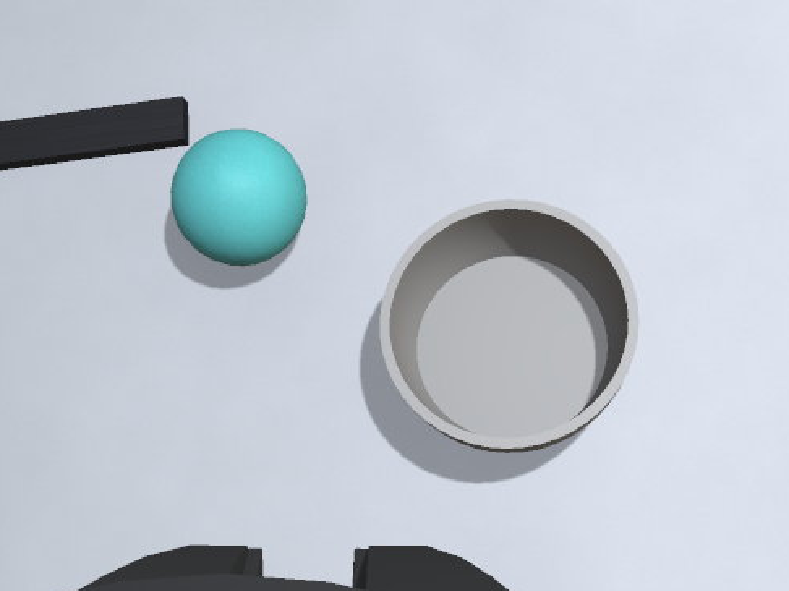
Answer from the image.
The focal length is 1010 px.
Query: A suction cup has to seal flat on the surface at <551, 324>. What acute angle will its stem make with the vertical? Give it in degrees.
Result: 0 deg.
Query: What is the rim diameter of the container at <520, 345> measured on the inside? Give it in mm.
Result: 62 millimetres.
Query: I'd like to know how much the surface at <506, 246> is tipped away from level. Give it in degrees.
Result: 77 deg.
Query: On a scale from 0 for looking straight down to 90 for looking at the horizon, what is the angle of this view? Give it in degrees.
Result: 19 deg.
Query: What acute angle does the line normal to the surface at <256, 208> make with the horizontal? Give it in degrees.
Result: 46 deg.
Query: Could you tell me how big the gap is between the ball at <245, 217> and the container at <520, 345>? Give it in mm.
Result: 36 millimetres.
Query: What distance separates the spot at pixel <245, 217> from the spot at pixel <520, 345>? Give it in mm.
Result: 87 millimetres.
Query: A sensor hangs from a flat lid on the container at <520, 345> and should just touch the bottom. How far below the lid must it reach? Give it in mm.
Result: 29 millimetres.
